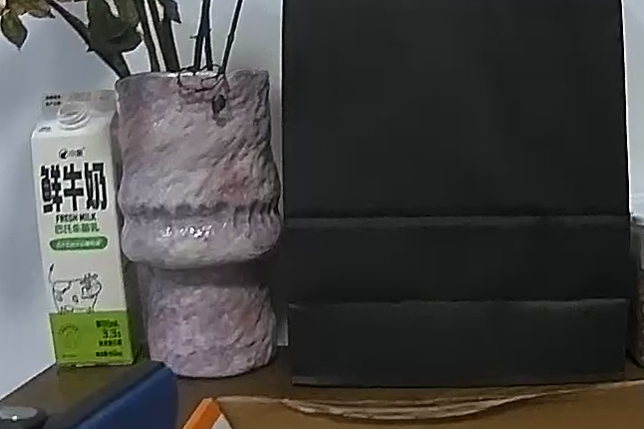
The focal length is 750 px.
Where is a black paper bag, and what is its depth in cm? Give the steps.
Position in the image: (458, 241)
Edge pixels: (284, 169), (626, 156)
Apparent span = √((626 - 284)² + (169 - 156)²) = 342 px
Real span ≈ 25.5 cm
Depth = focal length × real span / apparent span = 750 × 25.5 / 342 = 55.9 cm
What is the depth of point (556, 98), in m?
0.53
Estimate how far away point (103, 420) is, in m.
0.11
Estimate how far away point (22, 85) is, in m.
0.68
